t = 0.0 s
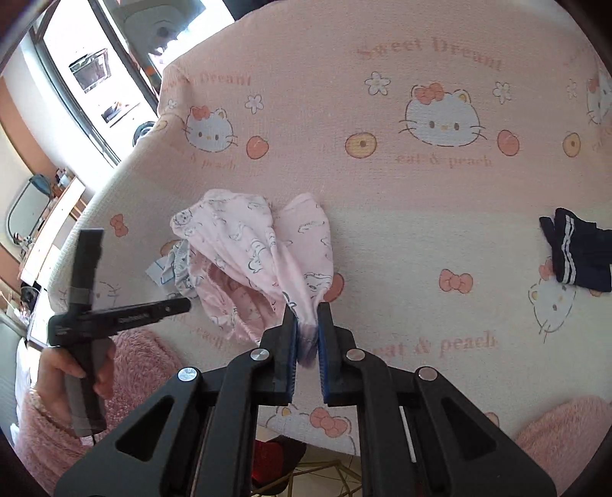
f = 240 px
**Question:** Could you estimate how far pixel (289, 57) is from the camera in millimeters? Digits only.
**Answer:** 396

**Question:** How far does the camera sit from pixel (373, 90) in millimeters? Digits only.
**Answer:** 398

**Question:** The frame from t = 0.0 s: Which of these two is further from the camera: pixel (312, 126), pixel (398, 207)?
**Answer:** pixel (312, 126)

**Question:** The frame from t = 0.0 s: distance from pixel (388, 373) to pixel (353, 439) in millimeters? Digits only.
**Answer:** 246

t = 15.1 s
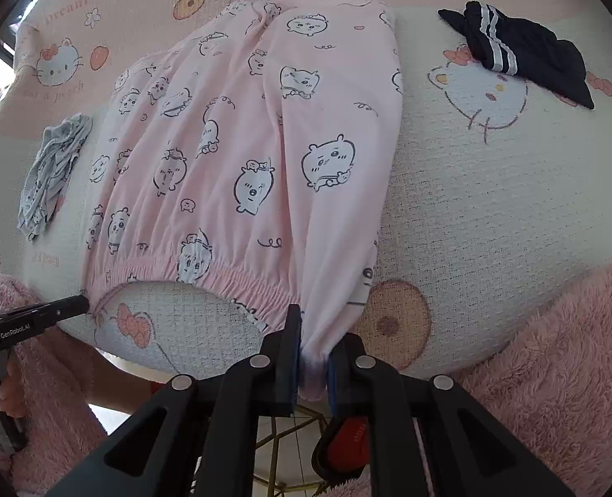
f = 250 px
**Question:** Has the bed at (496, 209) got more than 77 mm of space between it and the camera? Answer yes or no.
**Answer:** Yes

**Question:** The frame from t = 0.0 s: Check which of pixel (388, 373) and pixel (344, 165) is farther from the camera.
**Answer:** pixel (344, 165)

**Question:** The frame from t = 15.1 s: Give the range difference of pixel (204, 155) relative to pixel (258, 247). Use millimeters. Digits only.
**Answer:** 24

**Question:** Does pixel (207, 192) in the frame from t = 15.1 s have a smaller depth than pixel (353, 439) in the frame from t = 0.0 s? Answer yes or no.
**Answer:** Yes

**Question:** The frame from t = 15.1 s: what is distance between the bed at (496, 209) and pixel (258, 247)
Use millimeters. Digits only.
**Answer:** 161

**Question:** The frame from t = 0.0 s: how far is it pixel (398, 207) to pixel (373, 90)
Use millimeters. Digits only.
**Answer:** 265

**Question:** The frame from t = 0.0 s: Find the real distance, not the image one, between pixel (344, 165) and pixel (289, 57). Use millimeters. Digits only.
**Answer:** 295

